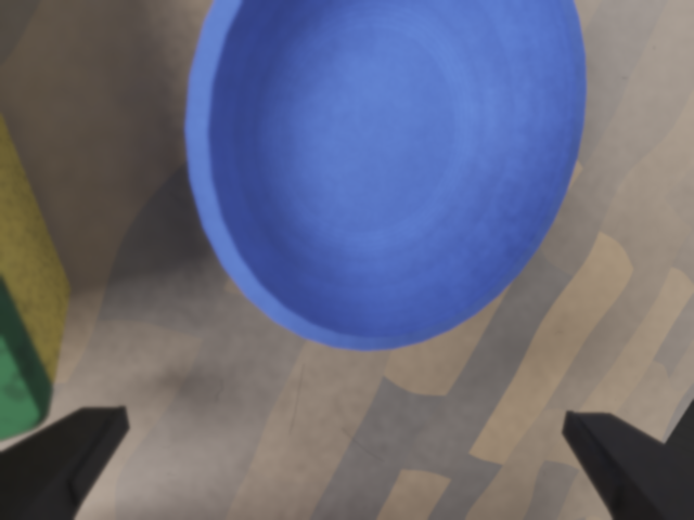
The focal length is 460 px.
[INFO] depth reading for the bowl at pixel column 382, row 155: 0.101 m
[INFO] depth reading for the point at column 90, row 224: 0.084 m
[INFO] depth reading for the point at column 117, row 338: 0.092 m
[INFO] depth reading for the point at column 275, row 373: 0.112 m
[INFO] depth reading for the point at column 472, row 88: 0.104 m
